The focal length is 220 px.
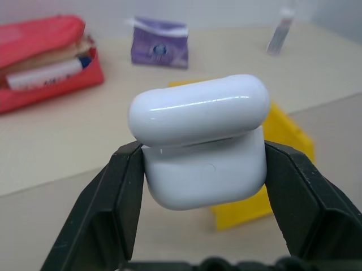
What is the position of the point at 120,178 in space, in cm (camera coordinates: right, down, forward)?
(-1.9, 1.3, 7.1)

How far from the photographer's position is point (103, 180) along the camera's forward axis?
0.070m

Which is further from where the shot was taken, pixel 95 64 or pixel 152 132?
pixel 95 64

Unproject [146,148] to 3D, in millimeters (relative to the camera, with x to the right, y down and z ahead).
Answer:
(-14, 5, 92)

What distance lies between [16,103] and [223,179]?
1.100 feet

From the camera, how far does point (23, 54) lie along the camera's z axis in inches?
12.05

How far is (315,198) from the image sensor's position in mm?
62

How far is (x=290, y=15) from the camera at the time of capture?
19.42 inches

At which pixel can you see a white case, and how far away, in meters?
(203, 144), 0.087 meters

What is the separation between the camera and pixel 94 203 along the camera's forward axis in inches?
2.48

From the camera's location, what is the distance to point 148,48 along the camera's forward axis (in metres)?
0.422

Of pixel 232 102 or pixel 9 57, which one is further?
pixel 9 57

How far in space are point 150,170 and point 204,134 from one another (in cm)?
2.8

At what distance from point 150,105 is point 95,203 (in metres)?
0.036

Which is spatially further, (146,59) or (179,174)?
(146,59)

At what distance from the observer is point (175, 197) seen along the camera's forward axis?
3.45 inches

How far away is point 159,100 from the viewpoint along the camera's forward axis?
0.077 m

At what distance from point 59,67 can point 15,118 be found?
98mm
